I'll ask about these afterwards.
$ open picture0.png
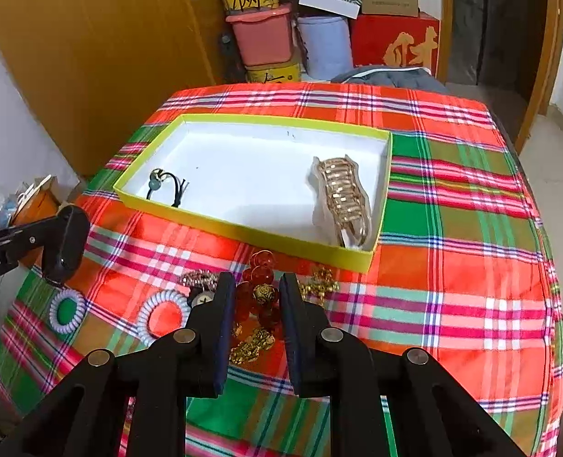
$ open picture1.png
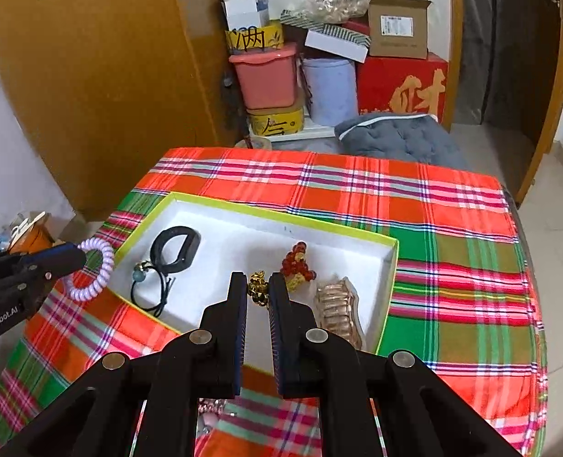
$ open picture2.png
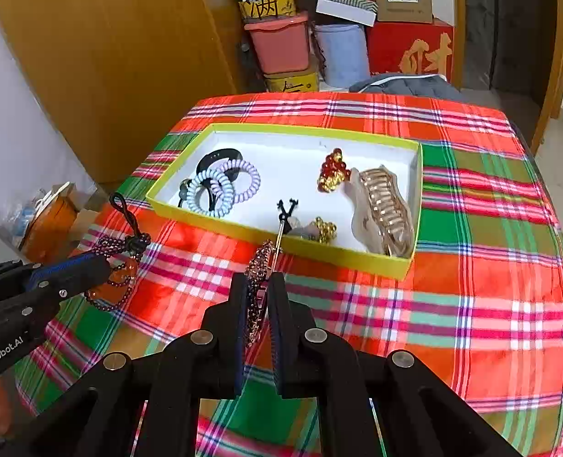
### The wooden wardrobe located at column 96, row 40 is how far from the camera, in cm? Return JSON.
{"result_cm": 57.8}

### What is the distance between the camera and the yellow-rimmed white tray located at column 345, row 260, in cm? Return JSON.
{"result_cm": 22.5}

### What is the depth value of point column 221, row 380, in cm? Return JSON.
{"result_cm": 6.4}

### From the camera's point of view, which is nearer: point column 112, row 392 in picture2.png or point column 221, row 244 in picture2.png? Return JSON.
{"result": "point column 112, row 392 in picture2.png"}

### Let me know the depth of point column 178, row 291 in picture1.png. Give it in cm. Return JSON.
{"result_cm": 27.7}

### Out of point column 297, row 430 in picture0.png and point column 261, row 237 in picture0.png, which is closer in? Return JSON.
{"result": "point column 297, row 430 in picture0.png"}

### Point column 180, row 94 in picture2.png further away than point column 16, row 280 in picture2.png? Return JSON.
{"result": true}

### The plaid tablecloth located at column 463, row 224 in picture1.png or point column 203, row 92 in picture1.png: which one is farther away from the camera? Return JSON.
{"result": "point column 203, row 92 in picture1.png"}

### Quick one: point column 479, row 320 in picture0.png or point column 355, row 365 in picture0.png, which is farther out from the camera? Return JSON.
{"result": "point column 479, row 320 in picture0.png"}

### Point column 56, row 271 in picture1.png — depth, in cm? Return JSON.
{"result_cm": 15.5}

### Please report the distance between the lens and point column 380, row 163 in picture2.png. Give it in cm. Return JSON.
{"result_cm": 30.4}

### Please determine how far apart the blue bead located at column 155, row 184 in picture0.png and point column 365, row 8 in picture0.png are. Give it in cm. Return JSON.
{"result_cm": 101.1}

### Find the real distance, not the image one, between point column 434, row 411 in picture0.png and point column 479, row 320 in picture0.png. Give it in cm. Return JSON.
{"result_cm": 17.9}

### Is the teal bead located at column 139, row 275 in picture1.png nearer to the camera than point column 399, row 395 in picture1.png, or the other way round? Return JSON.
{"result": "point column 399, row 395 in picture1.png"}

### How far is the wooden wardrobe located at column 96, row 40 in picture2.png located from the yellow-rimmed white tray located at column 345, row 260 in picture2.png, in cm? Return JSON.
{"result_cm": 92.0}

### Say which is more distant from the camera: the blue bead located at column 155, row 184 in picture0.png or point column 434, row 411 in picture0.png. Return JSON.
{"result": "blue bead located at column 155, row 184 in picture0.png"}

